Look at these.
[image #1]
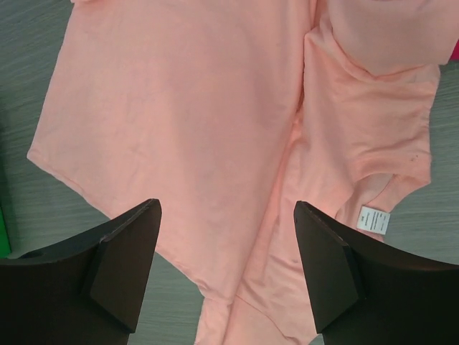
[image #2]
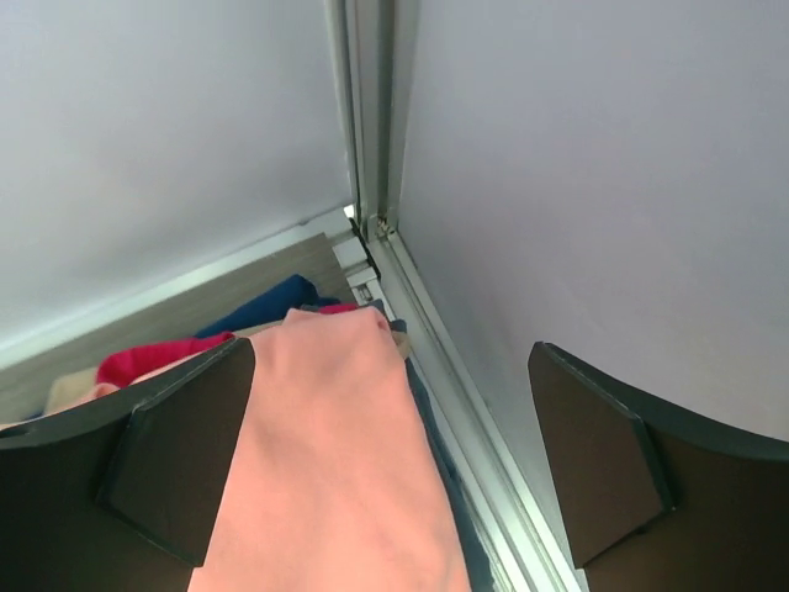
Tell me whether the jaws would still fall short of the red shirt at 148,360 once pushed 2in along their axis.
yes

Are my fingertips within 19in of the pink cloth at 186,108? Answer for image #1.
yes

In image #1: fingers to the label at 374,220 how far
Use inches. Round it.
10in

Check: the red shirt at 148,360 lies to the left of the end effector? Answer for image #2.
yes

